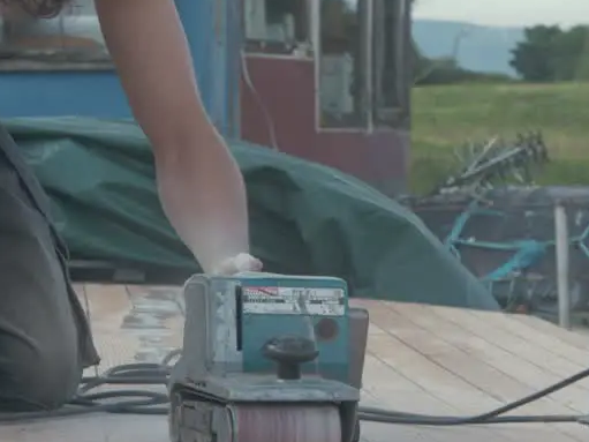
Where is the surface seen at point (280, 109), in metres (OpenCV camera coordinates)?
(-0.05, -0.40, 6.02)

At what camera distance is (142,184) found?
16.6 feet

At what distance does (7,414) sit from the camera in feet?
8.68

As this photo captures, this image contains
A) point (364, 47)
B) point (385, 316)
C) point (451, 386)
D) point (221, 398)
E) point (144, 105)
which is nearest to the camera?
point (221, 398)

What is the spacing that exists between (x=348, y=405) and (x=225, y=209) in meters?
0.54

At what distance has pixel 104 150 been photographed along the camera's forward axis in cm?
512

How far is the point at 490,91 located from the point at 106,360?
29110mm

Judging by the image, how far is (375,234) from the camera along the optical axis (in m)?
5.02

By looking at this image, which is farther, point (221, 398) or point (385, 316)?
point (385, 316)

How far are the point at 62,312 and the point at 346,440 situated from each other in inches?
34.2

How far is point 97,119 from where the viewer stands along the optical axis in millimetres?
5334

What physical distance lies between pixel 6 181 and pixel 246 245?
570 mm

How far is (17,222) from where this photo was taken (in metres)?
2.88

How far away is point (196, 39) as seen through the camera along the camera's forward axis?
5628 mm

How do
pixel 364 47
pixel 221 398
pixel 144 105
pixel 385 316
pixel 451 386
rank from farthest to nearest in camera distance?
pixel 364 47
pixel 385 316
pixel 451 386
pixel 144 105
pixel 221 398

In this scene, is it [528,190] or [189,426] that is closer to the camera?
[189,426]

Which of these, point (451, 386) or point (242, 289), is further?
point (451, 386)

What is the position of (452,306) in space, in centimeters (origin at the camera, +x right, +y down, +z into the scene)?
(46, 25, 492)

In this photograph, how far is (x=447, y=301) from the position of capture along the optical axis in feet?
16.4

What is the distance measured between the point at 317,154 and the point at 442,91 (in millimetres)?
22474

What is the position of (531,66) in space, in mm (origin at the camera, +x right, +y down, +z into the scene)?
(5295, -3455, 37978)

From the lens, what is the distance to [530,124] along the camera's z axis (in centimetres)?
2980

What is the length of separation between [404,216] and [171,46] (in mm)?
2595
